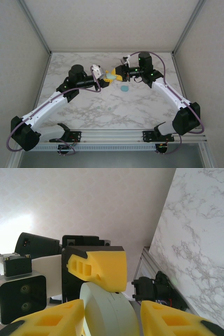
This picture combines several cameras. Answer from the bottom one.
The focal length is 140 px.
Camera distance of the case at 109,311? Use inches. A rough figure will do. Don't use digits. Three inches.
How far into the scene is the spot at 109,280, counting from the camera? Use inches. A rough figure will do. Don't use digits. Four inches.
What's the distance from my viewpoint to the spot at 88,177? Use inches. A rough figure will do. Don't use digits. Twenty-three inches.
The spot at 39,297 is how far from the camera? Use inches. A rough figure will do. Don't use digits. Six inches.
